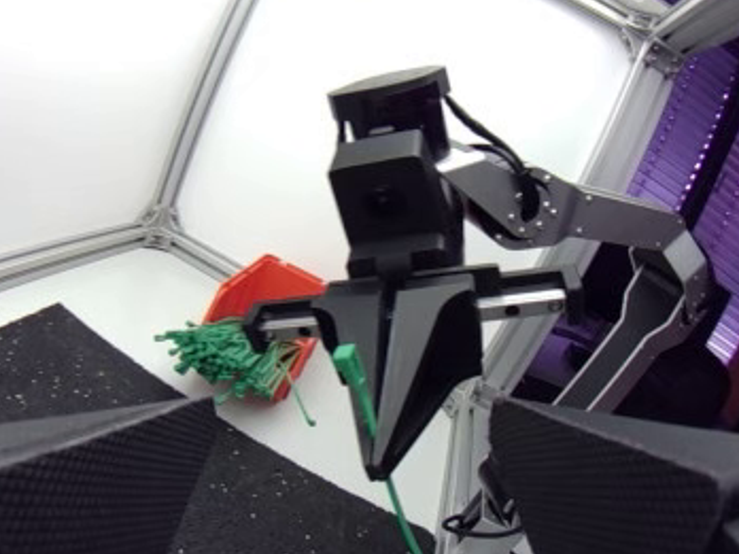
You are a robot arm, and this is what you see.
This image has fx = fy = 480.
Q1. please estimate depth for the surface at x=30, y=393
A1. Approximately 417 mm

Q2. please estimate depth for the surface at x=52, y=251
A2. Approximately 640 mm

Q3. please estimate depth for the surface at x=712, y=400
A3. Approximately 1154 mm

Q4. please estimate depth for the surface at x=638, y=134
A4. Approximately 692 mm

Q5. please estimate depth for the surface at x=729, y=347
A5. Approximately 2171 mm

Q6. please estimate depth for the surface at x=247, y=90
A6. Approximately 849 mm

